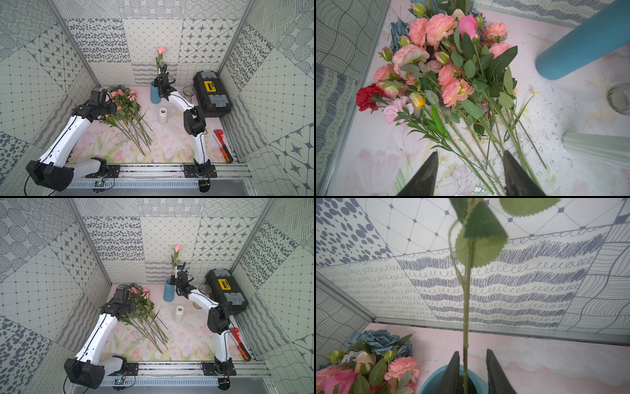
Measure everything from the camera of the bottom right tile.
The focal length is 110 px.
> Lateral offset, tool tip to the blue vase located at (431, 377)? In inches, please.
left 1.7 inches
